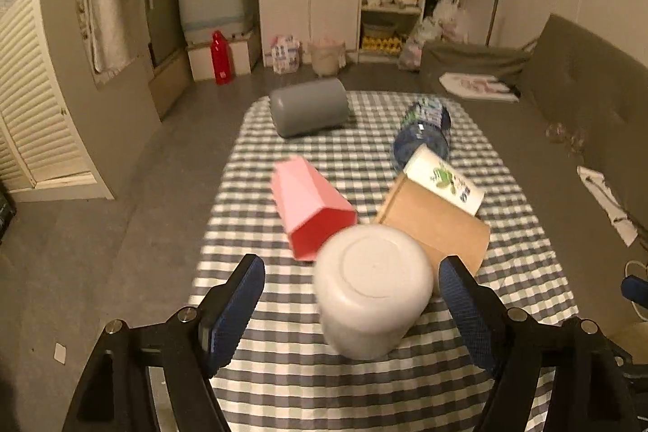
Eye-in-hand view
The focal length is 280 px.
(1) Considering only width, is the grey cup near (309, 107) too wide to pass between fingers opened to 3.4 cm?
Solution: yes
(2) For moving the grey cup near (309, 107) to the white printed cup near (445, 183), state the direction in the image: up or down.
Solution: down
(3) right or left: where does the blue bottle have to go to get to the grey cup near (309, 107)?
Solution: left
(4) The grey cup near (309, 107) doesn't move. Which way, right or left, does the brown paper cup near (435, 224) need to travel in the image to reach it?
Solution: left
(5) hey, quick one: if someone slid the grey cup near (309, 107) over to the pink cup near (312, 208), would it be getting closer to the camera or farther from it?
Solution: closer
